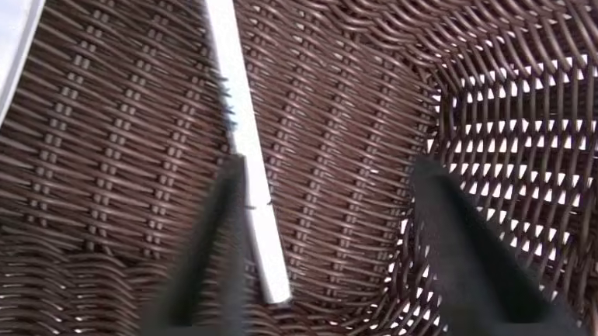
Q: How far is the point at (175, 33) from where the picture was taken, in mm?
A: 202 mm
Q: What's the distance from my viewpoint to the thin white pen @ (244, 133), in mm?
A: 208 mm
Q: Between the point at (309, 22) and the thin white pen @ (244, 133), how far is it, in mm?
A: 62 mm
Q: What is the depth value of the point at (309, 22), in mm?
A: 230 mm
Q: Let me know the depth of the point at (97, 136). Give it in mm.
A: 188 mm
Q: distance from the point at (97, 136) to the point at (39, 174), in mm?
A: 25 mm
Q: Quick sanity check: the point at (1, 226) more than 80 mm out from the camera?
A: Yes
